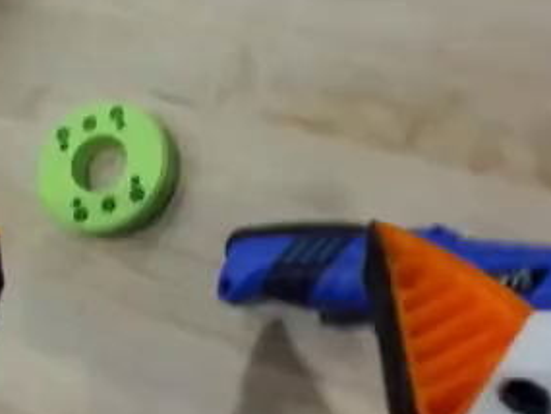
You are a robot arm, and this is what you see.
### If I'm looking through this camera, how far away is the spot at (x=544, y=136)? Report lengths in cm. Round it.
Depth: 40 cm.

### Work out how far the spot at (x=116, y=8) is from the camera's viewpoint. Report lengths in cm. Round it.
Approximately 48 cm.

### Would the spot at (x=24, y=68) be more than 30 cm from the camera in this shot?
yes

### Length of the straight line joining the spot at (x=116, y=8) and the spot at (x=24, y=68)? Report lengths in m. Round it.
About 0.08 m.

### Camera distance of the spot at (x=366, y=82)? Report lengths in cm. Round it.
I'd estimate 43 cm.

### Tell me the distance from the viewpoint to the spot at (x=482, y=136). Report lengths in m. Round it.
Close to 0.41 m.

